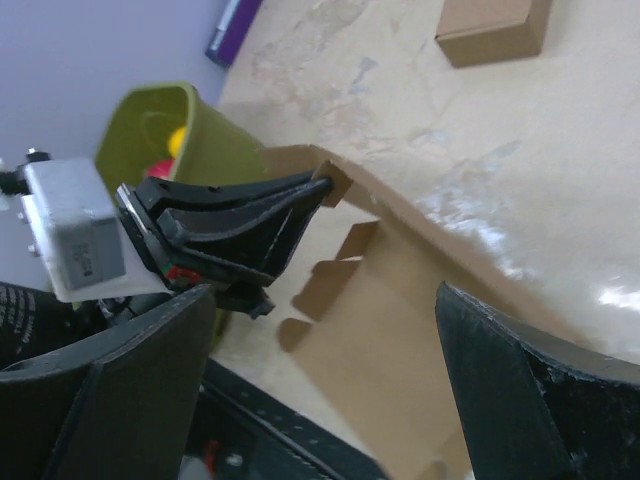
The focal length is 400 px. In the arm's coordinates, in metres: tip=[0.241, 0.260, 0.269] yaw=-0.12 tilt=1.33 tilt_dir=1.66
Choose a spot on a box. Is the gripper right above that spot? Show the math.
Box: at (478, 30)
Where the gripper would land: (521, 353)
Offset right in the image ≈ 0.030 m, ignoring height (the point only appears left of the landing spot because of the viewpoint)
Offset up in the image ≈ 0.295 m
Image right, in the arm's axes = (cos(yaw), sin(yaw)) = (cos(-0.12), sin(-0.12)) = (0.993, -0.120)
Image up, in the arm's axes = (-sin(yaw), cos(yaw)) = (0.120, 0.993)
Move = offset right × image right + offset up × image up = 0.030 × (0.993, -0.120) + 0.295 × (0.120, 0.993) = (0.065, 0.289) m
Goal = tip + move = (0.241, 0.260) + (0.065, 0.289) = (0.306, 0.549) m
Length of the move = √(0.065² + 0.289²) = 0.296 m
Lined up (within 0.02 m)? 0.296 ≥ 0.02, so no
